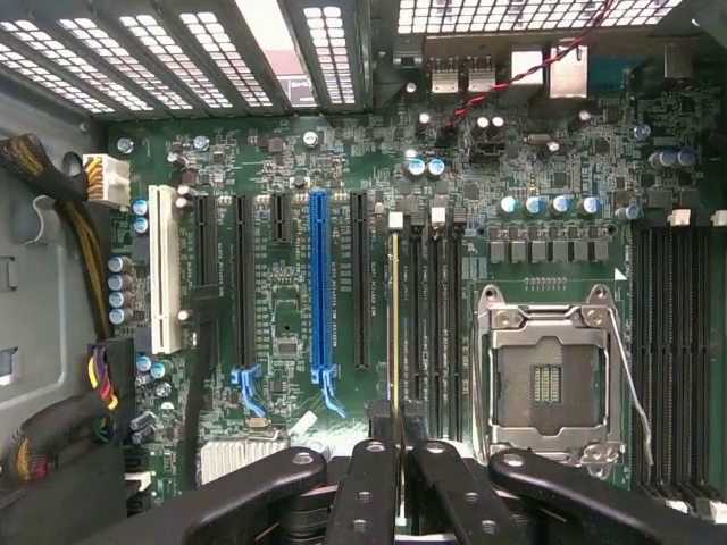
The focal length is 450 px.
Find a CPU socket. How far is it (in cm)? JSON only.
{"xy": [551, 358], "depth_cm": 22.9}
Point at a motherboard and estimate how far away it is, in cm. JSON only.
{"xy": [334, 263], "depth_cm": 23.6}
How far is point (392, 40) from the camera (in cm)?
19.8
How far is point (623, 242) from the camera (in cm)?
22.9
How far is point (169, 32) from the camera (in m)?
0.153
